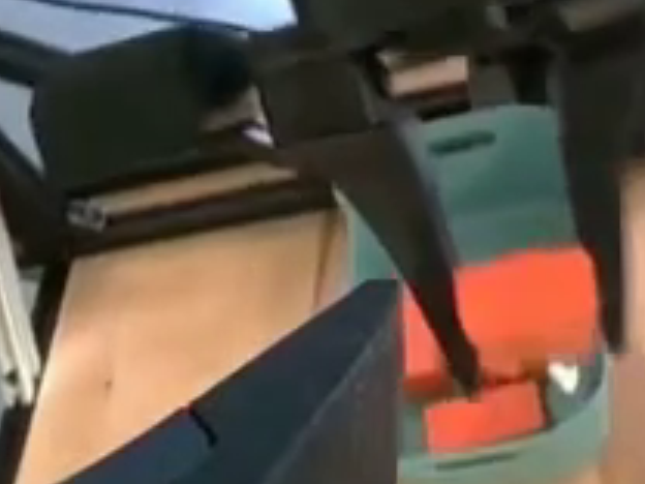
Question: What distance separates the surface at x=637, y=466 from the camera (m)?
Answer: 0.508

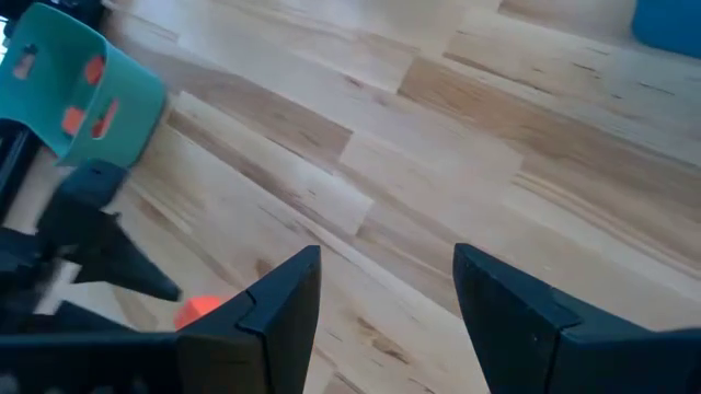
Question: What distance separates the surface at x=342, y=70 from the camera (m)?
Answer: 0.332

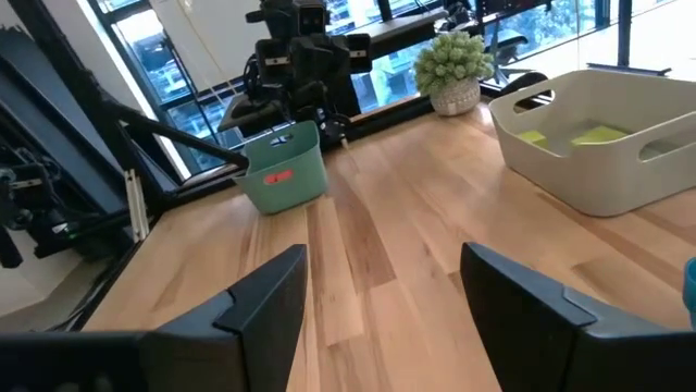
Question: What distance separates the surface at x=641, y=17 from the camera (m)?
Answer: 3.261

